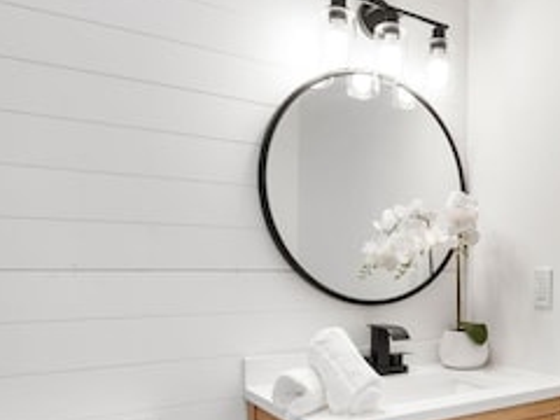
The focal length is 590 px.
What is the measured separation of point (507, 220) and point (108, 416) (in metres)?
1.19

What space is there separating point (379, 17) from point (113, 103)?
2.59 ft

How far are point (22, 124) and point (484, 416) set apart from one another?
1194mm

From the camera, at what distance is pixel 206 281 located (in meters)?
1.56

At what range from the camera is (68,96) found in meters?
1.51

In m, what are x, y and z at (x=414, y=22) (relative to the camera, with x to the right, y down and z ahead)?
(0.44, -0.58, 1.89)

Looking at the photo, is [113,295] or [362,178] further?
[362,178]

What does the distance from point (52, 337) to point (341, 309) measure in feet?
2.28

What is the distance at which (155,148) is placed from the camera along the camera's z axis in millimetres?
1557

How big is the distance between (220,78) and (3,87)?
17.9 inches

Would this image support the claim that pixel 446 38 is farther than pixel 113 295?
Yes

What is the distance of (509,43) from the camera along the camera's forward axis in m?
1.78

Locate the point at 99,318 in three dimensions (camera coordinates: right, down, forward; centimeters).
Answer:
(-38, 26, 146)

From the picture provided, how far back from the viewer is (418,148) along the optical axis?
1849mm

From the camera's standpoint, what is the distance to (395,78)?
182 cm

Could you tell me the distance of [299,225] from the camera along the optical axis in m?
1.65

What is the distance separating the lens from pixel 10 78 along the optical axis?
58.2 inches

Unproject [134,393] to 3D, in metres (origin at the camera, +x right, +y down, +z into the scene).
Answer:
(-0.32, 0.43, 1.46)

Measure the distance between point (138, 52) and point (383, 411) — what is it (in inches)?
39.7

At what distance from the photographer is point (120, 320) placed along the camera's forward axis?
1.48m

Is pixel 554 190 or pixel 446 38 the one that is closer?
pixel 554 190
